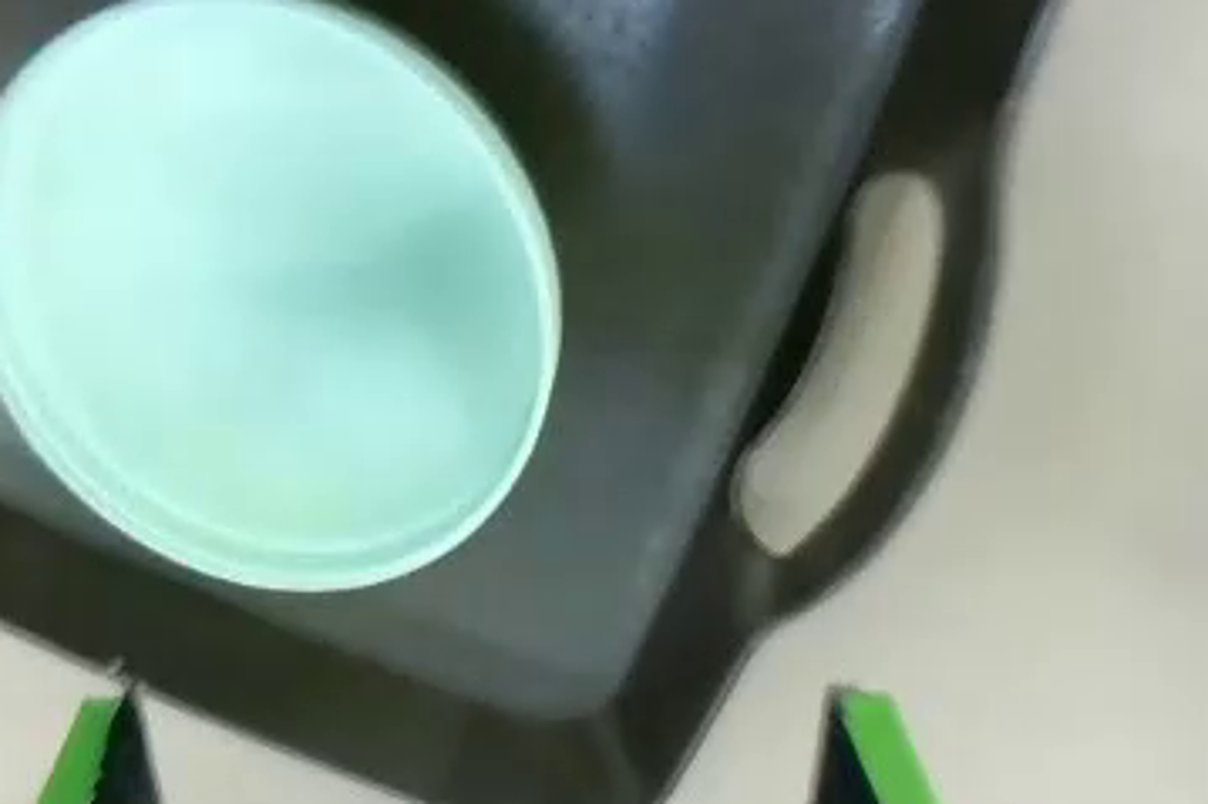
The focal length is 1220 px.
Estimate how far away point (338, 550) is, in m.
0.239
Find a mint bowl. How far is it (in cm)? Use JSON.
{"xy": [267, 277], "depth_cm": 26.0}
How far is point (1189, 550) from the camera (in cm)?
24.6
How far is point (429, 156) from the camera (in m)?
0.239
